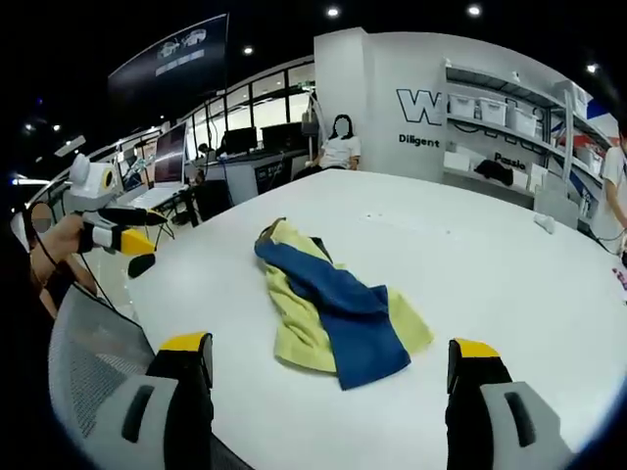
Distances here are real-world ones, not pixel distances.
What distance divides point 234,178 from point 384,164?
6.243 ft

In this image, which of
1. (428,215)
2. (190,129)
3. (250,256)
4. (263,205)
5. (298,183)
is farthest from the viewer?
(190,129)

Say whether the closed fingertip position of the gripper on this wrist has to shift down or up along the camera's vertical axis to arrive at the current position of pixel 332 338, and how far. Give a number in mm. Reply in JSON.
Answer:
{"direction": "down", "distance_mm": 58}

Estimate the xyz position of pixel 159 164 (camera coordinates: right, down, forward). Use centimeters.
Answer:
(-70.6, -34.3, 62.1)

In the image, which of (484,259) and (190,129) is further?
(190,129)

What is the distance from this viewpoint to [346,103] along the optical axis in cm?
211.0

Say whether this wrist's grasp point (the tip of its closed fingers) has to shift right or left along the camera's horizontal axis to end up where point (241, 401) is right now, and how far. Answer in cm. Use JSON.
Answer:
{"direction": "left", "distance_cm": 10.6}

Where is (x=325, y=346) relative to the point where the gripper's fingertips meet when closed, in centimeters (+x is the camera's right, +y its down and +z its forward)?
(-1.0, 6.7, 10.1)

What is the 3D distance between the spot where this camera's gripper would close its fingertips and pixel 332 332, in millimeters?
128

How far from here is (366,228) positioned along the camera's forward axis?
0.515 meters

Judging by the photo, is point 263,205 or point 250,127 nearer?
point 263,205

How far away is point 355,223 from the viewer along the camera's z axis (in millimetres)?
539

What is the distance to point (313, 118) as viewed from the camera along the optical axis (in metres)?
2.273

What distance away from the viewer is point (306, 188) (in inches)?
33.65

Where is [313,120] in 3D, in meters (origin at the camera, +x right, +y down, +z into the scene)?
(-0.134, -1.573, 2.274)

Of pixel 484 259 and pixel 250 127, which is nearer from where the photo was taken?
pixel 484 259

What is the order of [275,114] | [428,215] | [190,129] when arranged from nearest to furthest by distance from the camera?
[428,215], [275,114], [190,129]

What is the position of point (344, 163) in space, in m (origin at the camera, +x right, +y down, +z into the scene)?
(0.219, -0.909, 2.152)

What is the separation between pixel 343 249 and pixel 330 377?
0.276 meters

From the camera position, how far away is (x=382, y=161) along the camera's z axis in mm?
2501

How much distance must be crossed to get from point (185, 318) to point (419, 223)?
58.8cm

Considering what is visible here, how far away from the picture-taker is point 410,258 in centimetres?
39.5

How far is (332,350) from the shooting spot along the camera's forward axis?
0.730ft

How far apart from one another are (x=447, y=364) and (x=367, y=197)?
0.621m

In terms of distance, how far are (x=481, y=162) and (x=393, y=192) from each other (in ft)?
5.645

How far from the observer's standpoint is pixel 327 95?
7.013 ft

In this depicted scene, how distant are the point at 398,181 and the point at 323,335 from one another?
88.3 centimetres
